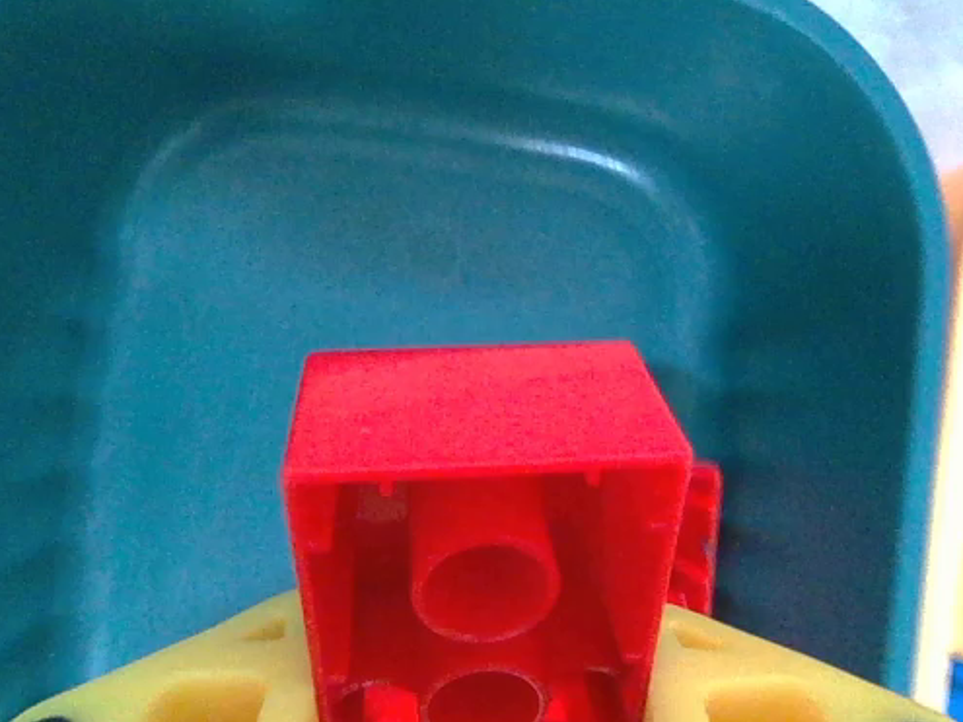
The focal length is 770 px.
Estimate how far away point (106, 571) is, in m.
0.16
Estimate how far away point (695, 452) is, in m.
0.18
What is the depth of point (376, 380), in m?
0.07
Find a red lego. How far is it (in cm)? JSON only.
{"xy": [487, 493], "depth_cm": 5.7}
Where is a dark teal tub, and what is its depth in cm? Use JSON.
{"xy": [214, 133], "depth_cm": 16.4}
